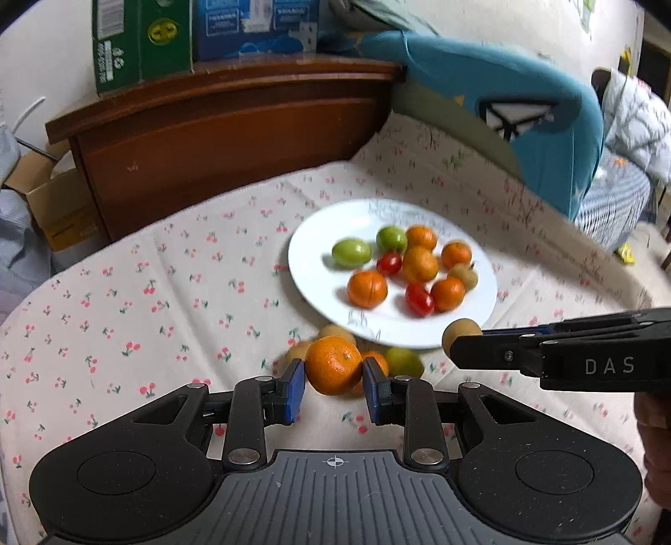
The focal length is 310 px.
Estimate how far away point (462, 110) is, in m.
0.34
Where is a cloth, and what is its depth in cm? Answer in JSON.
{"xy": [196, 296], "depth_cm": 25.7}
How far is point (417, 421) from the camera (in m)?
0.08
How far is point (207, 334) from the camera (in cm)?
23.2
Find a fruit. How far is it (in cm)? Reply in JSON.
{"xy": [334, 360], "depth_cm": 14.5}
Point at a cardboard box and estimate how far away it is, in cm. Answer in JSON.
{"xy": [266, 27], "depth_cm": 41.9}
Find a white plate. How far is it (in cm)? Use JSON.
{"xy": [390, 324], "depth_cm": 24.3}
